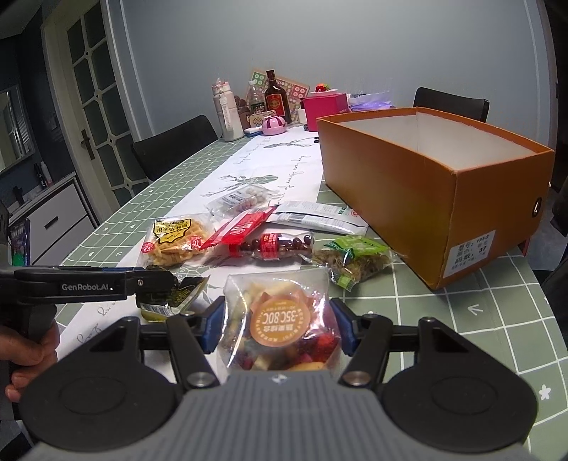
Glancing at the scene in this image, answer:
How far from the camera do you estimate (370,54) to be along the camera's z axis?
0.869m

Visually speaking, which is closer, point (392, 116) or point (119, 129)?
point (392, 116)

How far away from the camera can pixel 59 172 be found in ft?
4.820

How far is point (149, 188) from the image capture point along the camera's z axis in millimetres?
699

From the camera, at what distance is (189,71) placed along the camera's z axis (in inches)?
41.97

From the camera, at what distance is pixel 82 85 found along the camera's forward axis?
4.208ft

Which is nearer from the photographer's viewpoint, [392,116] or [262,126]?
[392,116]

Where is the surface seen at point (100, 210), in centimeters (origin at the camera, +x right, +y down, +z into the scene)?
(-145.5, -22.4, 179.5)

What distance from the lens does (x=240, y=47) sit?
96.1cm

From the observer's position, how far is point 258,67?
1.006 meters

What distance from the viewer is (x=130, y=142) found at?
4.878ft

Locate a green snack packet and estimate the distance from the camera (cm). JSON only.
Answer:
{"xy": [355, 259], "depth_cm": 24.4}

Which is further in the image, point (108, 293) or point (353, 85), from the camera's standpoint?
point (353, 85)

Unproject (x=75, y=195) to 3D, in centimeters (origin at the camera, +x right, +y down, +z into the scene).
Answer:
(-159.2, -33.1, 160.0)

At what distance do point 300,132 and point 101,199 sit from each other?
1769 millimetres

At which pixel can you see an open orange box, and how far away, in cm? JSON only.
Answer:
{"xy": [426, 199], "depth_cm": 19.6}

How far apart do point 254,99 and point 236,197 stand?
84.5 centimetres

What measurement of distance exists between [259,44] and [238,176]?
79.1 centimetres

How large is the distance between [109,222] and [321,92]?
29.60 inches
